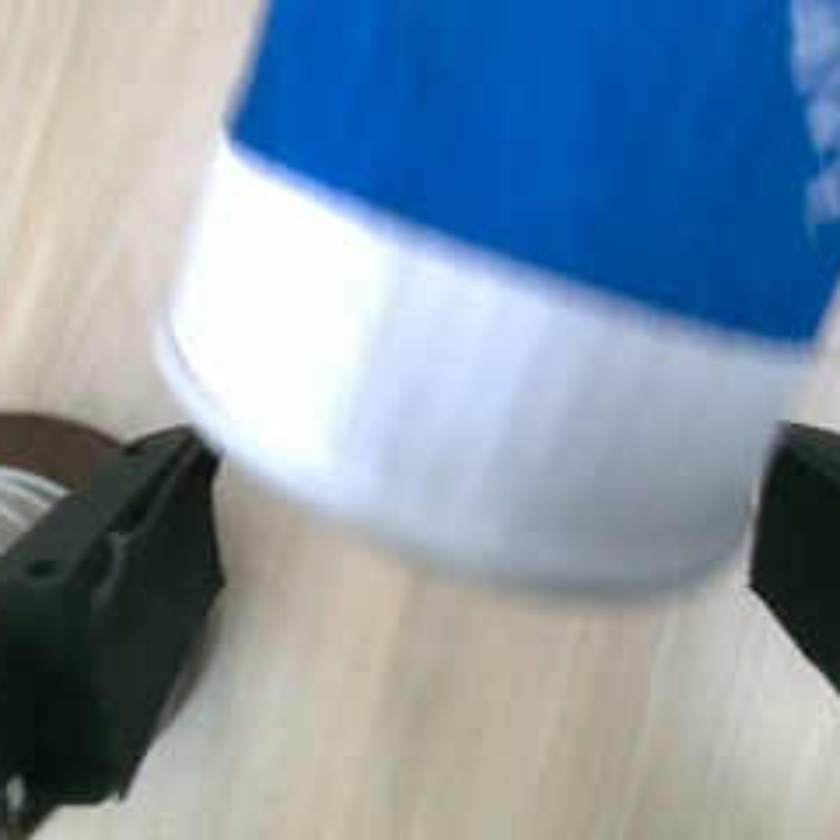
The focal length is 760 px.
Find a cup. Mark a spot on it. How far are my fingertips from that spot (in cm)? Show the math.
Where the fingertips would meet: pixel (478, 470), depth ~ 11.4 cm
Cup: pixel (512, 264), depth ~ 5.8 cm
Ahead = object depth - fingertip depth = 5.8 - 11.4 = -5.6 cm
Right of the fingertips ~ -0.2 cm
Down from the fingertips ~ -1.9 cm
Straight-line distance = sqrt(ahead**2 + right**2 + down**2) = sqrt((-5.6)**2 + (-0.2)**2 + (-1.9)**2) = 5.9 cm
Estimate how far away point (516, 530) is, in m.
0.062
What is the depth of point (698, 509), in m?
0.068
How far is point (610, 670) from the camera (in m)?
0.214
